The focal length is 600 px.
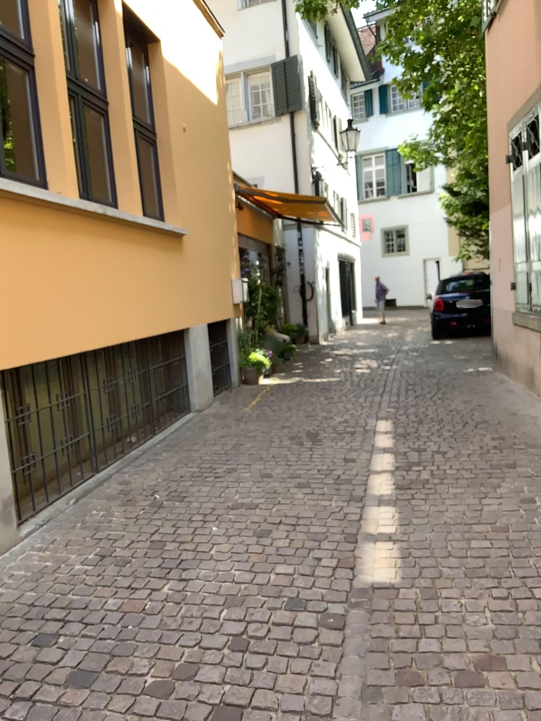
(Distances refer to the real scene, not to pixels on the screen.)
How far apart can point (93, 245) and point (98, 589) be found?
2.69 m

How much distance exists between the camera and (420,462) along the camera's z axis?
15.0 feet

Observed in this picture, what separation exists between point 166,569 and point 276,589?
61cm

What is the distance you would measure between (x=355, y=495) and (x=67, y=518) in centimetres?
185

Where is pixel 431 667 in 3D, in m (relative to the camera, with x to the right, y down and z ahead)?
(0.58, 1.13, 2.21)

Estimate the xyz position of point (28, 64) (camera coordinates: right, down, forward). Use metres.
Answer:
(-1.69, -2.04, 4.19)

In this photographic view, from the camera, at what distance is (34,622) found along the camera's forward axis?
8.75 ft

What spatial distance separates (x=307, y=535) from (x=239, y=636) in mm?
1015

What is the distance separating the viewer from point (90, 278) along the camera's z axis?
4.54 meters

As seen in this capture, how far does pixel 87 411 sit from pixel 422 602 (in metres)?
3.03

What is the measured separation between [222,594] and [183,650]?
433mm

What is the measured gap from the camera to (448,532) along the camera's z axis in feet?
10.8

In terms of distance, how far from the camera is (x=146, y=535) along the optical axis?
3.52 meters

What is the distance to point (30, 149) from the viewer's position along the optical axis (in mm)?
4148

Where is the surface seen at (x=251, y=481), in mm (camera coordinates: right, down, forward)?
(-151, 896, 4391)

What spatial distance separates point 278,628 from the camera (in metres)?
2.51

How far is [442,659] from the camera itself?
2.24 meters

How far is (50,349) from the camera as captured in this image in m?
3.95
